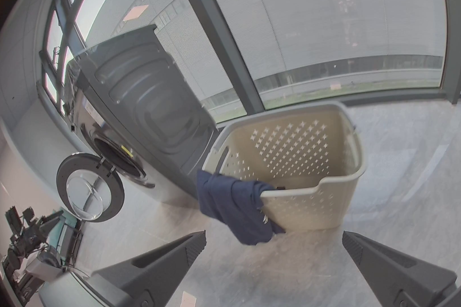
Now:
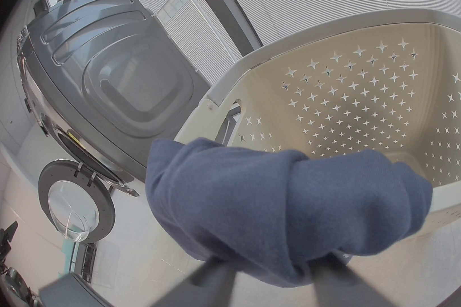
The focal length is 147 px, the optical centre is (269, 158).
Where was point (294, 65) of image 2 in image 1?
[257, 129]
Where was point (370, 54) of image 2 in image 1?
[296, 126]
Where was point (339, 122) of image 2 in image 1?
[283, 157]
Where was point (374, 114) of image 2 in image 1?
[304, 154]
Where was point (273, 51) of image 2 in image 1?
[245, 122]
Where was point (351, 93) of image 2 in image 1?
[288, 144]
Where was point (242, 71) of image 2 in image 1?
[229, 131]
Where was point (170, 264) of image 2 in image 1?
[166, 241]
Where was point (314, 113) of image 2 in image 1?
[269, 152]
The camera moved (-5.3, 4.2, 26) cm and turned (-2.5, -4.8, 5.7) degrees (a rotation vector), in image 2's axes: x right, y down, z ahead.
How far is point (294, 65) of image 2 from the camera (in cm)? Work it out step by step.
In image 1: (257, 129)
Lens distortion: too large to triangulate
Estimated depth ≈ 22.3 cm
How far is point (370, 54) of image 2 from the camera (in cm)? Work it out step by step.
In image 1: (296, 126)
Lens distortion: too large to triangulate
Estimated depth ≈ 17.8 cm
